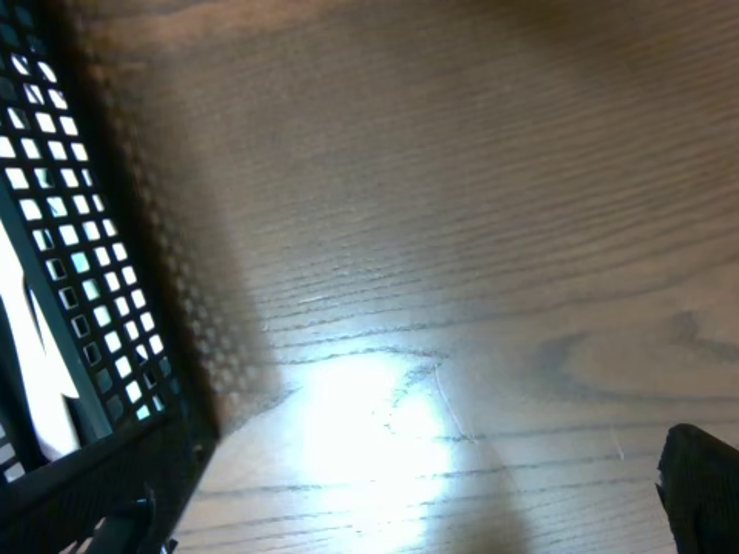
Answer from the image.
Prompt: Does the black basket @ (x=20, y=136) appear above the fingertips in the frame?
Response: Yes

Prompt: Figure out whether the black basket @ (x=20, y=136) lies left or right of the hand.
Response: Left

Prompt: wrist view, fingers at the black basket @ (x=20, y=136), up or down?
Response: Up

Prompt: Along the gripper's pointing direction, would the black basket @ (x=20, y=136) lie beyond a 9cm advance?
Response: Yes

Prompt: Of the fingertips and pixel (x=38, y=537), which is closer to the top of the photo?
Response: The fingertips

